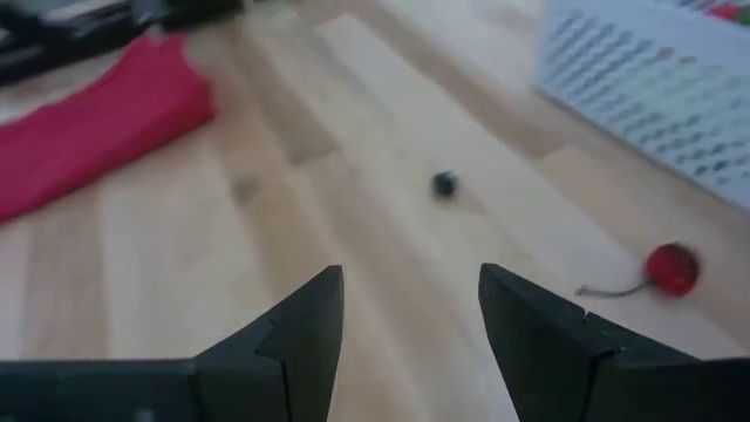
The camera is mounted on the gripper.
From the camera's perspective, is 'to the left of the red cherry at (670, 267)' a wrong description of where the tiny dark ball at (443, 183) is?
no
If a cloth is pulled across the picture starting from the right edge, which gets covered first: the red cherry at (670, 267) or the tiny dark ball at (443, 183)?
the red cherry
